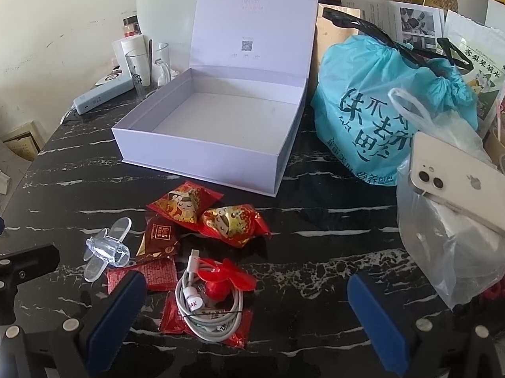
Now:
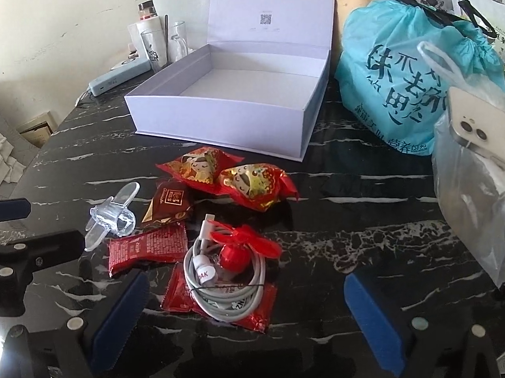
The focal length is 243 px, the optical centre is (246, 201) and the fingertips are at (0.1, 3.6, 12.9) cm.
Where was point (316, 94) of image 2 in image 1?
[291, 132]
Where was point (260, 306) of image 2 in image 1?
[239, 327]
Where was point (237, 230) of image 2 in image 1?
[219, 266]
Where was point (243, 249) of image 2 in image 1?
[224, 281]
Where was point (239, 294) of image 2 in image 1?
[223, 319]
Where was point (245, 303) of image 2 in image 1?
[227, 326]
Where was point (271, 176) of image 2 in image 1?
[247, 218]
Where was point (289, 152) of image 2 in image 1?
[264, 188]
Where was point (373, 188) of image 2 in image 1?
[339, 221]
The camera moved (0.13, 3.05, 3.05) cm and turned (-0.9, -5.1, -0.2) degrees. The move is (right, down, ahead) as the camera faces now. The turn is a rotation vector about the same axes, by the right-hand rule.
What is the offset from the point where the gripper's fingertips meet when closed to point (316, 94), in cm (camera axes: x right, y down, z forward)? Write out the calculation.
Same point in image 1: (291, 132)
Lens distortion: too large to triangulate
Depth ~ 24.1 cm
Right of the camera ~ 7.8 cm
Down from the camera ~ -11.8 cm
Offset = (right, down, depth) - fingertips = (7.8, -11.8, 24.1) - (0.1, 3.6, 12.9) = (7.7, -15.4, 11.2) cm
Would closing now pinch that exact spot? no
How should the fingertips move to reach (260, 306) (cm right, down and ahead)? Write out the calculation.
Same point in image 1: (239, 327)
Lens distortion: too large to triangulate
Depth ~ 14.4 cm
Right of the camera ~ 0.9 cm
Down from the camera ~ 6.6 cm
Offset = (right, down, depth) - fingertips = (0.9, 6.6, 14.4) - (0.1, 3.6, 12.9) = (0.8, 3.0, 1.5) cm
Would closing now pinch that exact spot? no
